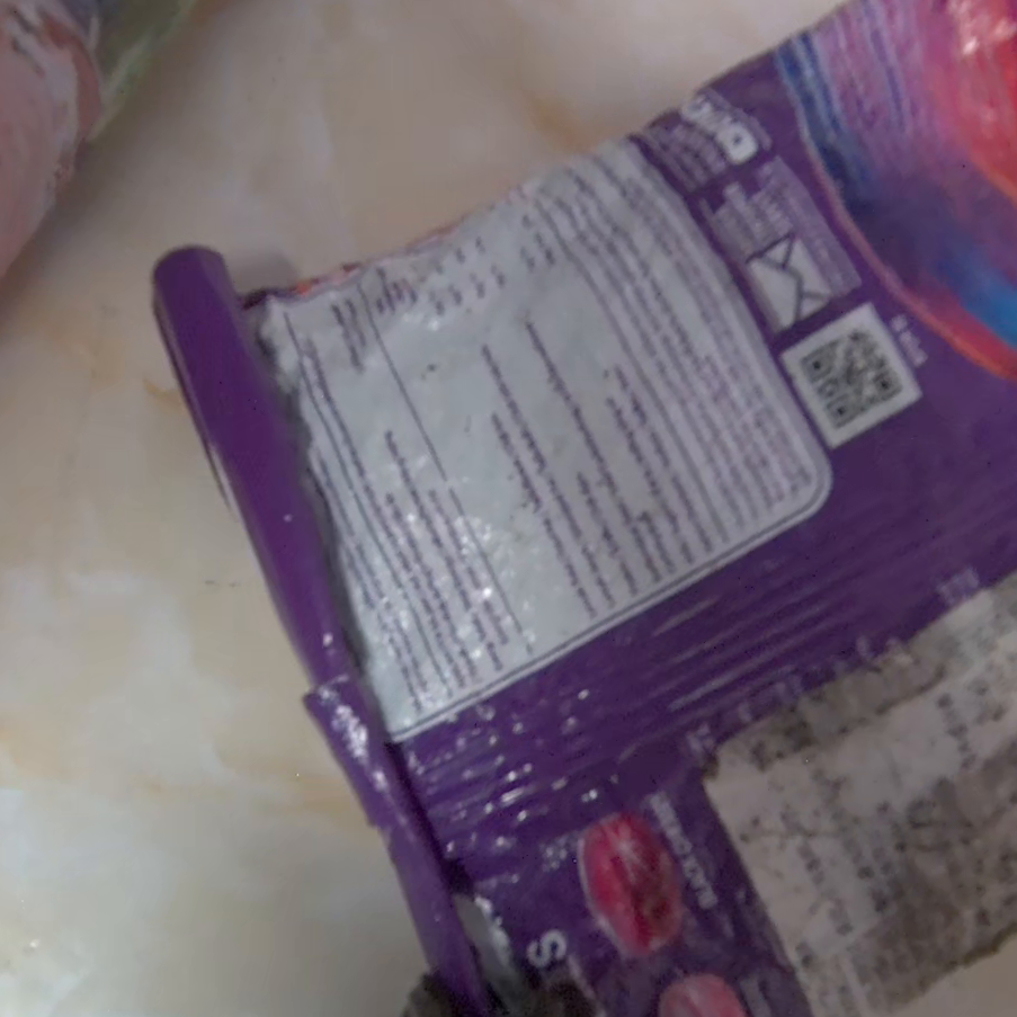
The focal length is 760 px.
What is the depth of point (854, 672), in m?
0.090
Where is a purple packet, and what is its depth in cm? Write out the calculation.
Location: (787, 540)
Edge pixels: (614, 140), (964, 962)
Apparent size = sqrt((964 - 614)^2 + (962 - 140)^2) = 893 px
Actual size ≈ 11.0 cm
Depth = focal length * actual size / apparent size = 760 * 11.0 / 893 = 9.4 cm
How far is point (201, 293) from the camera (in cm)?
8.9
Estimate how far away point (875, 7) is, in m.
0.097
